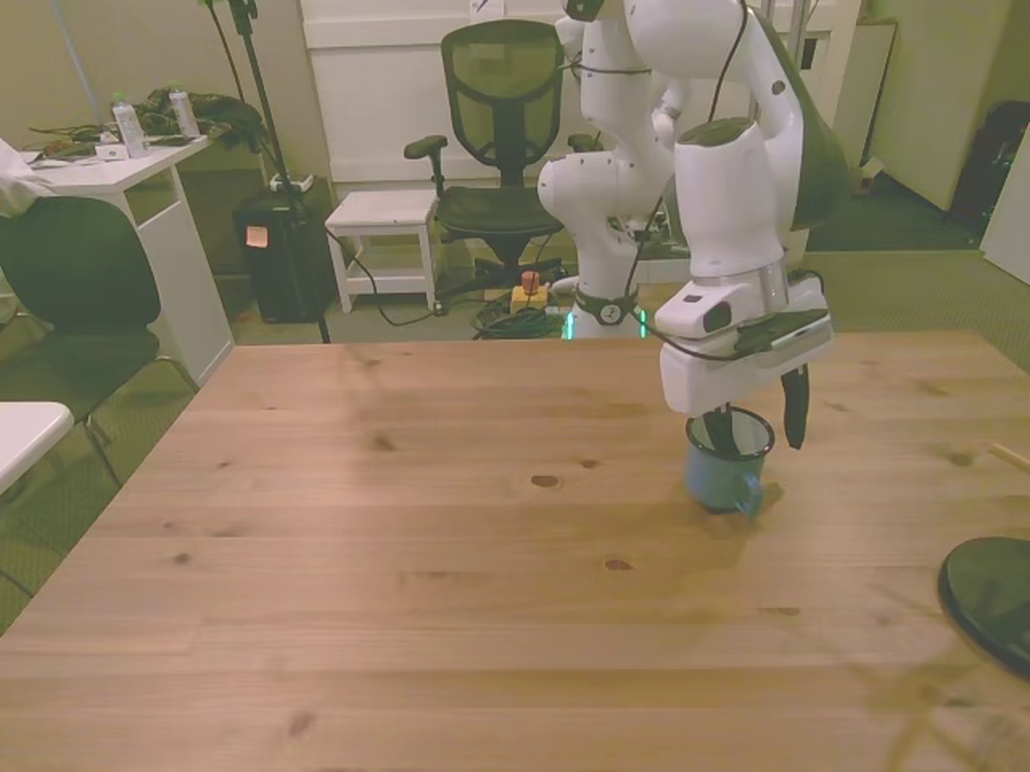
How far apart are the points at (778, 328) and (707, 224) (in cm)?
14.0
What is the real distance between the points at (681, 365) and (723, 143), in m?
0.198
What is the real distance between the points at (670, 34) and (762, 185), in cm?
25.3
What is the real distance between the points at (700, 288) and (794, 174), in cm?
14.7
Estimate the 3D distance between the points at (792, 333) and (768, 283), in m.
0.085
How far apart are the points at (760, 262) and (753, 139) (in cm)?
10.7
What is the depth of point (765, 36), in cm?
67.1
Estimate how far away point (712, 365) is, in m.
0.611
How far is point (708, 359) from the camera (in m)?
0.611
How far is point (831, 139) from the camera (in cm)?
61.8
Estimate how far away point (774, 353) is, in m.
0.638
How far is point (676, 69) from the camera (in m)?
0.732
